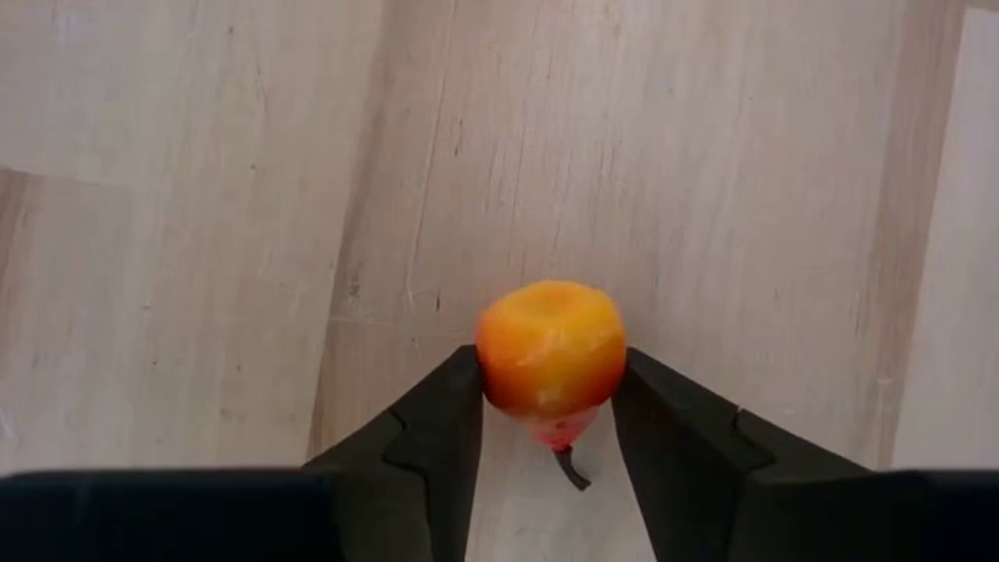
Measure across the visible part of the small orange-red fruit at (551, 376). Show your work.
True size ≈ 2.6 cm
Opposite edges: (478, 354), (610, 395)
Apparent size = √((610 − 478)² + (395 − 354)²) = 138 px
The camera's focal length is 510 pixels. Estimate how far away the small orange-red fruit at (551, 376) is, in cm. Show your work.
Depth = focal length × true size ÷ apparent size = 510 × 2.6 ÷ 138 = 9.6 cm
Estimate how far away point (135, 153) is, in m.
0.11
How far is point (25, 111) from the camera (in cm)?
10.9
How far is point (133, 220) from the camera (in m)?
0.11
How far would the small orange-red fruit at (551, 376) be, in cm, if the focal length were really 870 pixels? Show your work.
Depth = focal length × true size ÷ apparent size = 870 × 2.6 ÷ 138 = 16.4 cm
